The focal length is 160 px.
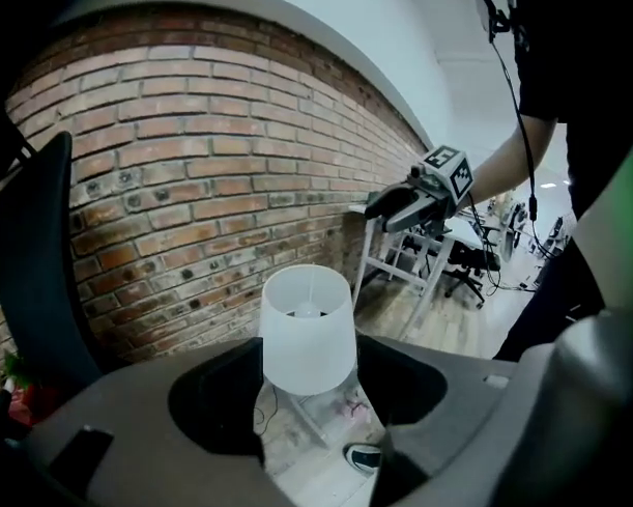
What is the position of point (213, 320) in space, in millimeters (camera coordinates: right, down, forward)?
(-395, 258, 512)

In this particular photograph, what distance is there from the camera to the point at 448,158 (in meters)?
0.18

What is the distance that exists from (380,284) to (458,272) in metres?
1.07

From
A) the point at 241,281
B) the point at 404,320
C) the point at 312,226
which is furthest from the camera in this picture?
the point at 404,320

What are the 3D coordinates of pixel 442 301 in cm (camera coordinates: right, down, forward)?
(124.2, 45.9, 126.7)

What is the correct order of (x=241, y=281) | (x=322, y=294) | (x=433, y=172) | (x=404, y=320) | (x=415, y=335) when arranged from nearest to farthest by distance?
(x=433, y=172)
(x=322, y=294)
(x=241, y=281)
(x=415, y=335)
(x=404, y=320)

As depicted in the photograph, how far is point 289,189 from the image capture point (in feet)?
1.85

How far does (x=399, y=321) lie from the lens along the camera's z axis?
1052 millimetres

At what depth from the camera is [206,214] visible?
395mm

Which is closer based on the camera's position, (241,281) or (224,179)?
(224,179)

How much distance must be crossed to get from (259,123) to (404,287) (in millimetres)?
1662

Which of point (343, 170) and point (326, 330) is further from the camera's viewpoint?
point (343, 170)

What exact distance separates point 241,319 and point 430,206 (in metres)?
0.73

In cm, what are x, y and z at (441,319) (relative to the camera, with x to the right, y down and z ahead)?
(105.8, 55.1, 106.0)

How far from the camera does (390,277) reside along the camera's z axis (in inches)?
60.25

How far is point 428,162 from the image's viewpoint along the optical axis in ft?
0.71

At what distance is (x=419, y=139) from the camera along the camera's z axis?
1294mm

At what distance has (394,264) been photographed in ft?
4.65

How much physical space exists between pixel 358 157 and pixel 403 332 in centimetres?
98.6

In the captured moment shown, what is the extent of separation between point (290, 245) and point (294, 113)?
0.51m

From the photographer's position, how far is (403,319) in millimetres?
1070

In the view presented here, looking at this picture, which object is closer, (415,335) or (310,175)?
(310,175)

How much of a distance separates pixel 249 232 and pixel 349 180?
22.70 inches
